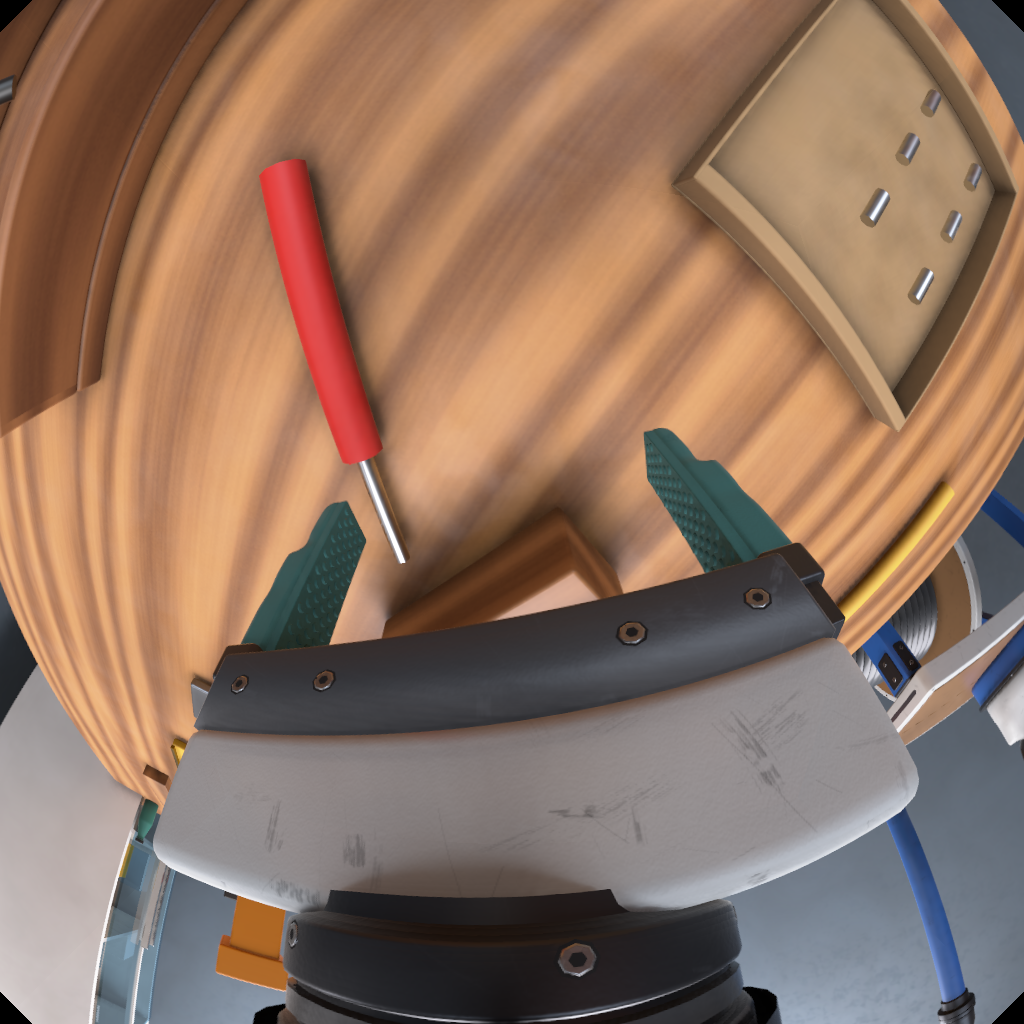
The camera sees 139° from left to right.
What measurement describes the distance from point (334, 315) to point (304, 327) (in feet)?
0.041

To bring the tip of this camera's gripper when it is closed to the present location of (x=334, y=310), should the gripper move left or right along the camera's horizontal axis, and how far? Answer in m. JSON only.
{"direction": "left", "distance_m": 0.063}

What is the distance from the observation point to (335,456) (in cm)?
18.9

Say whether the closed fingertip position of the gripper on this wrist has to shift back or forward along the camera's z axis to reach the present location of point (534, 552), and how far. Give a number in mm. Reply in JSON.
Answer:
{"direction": "forward", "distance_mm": 40}

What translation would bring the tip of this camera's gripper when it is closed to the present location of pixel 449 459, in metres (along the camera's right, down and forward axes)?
(-0.023, -0.016, 0.040)

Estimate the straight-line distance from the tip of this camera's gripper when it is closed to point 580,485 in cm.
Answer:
6.4

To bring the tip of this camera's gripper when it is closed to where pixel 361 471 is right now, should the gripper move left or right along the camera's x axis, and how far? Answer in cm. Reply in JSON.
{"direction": "left", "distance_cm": 6.1}

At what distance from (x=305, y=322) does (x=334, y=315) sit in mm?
12

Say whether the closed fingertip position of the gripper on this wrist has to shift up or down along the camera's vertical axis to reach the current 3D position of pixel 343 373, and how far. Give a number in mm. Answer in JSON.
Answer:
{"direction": "up", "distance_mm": 46}

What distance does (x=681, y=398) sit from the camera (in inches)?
7.09

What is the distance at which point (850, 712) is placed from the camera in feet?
0.118

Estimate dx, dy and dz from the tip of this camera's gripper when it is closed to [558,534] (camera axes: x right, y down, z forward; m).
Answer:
(0.027, 0.019, 0.038)

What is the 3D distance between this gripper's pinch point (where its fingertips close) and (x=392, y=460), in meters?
0.065

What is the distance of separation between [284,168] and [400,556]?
0.183 m

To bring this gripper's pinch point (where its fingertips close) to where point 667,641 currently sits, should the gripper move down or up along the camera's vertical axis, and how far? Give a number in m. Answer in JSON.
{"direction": "down", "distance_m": 0.027}

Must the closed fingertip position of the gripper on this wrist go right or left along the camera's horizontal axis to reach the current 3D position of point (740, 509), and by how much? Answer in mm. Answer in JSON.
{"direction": "right", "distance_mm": 62}

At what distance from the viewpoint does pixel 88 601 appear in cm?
24.2

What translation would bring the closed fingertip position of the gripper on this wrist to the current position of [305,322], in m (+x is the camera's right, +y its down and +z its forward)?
(-0.073, -0.064, -0.015)

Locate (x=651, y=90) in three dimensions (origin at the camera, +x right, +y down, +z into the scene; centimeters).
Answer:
(5.7, -17.2, 10.4)

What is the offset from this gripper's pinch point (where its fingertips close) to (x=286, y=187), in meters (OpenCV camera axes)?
(-0.077, -0.111, -0.045)
